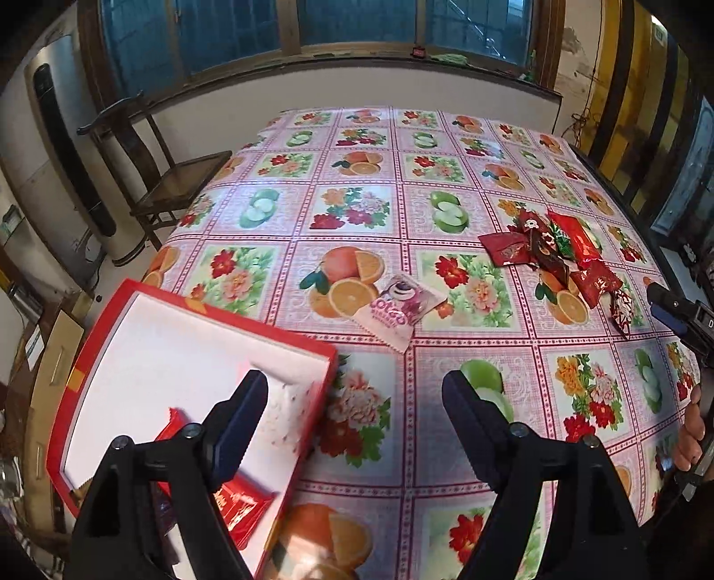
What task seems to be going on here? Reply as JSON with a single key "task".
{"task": "sorting wrapped snacks between the table and an open box"}
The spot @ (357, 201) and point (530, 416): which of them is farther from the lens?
The spot @ (357, 201) is farther.
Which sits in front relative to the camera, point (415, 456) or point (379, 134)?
It looks like point (415, 456) is nearer.
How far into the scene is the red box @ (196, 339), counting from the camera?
Depth: 21.4 cm.
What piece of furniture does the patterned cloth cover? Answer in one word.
Table
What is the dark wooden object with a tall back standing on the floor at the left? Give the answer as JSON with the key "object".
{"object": "chair"}
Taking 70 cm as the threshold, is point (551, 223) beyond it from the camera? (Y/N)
N
